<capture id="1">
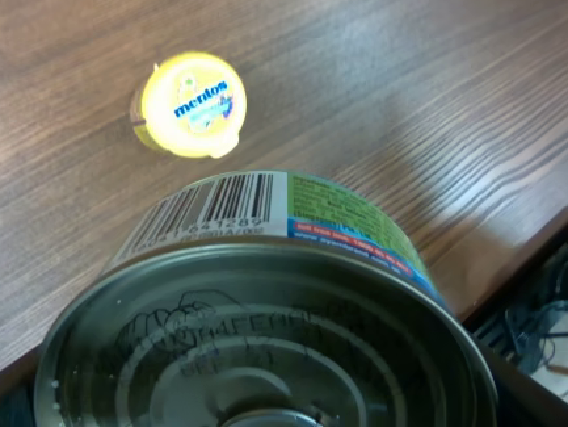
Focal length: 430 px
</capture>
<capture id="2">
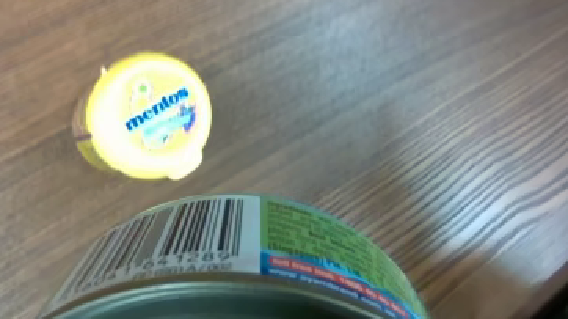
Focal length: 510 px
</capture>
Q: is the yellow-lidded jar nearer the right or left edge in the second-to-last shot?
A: left
